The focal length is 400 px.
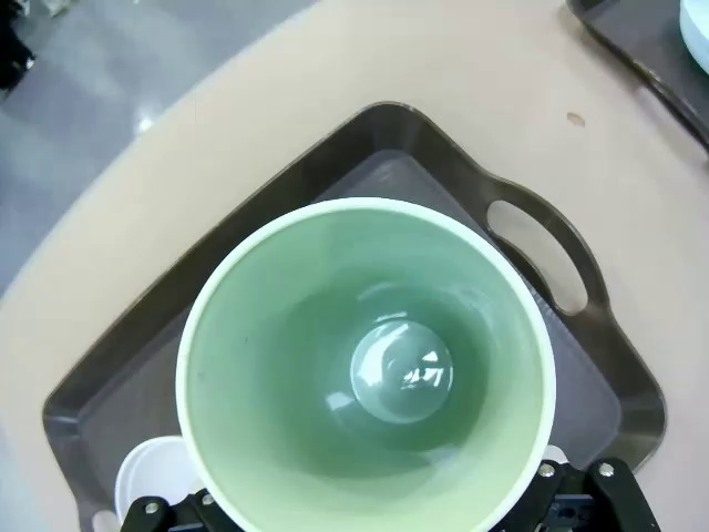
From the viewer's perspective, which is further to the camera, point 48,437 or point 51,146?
point 51,146

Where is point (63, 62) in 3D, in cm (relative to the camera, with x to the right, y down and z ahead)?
(-135.2, -100.9, 137.5)

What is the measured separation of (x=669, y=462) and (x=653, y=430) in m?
0.05

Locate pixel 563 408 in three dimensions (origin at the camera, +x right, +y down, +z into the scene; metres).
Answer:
(0.140, 0.087, 0.225)

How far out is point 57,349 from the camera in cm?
26.3

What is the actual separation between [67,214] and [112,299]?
3.91 inches

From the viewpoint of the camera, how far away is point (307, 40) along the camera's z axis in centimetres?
30.1

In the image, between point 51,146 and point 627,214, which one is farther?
point 51,146

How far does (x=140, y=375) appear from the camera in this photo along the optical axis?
252mm

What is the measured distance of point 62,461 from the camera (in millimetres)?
242

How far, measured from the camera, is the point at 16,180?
1.31 meters

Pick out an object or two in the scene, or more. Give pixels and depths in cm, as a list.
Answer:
- translucent mat [582, 382]: 22.8 cm
- tumbler [366, 366]: 20.4 cm

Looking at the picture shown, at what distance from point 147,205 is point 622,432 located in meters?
0.38

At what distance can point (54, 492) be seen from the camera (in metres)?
0.24

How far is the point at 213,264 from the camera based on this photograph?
0.27 metres

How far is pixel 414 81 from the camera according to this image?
0.934ft

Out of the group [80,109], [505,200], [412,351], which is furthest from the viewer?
[80,109]

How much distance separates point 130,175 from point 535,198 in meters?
0.31
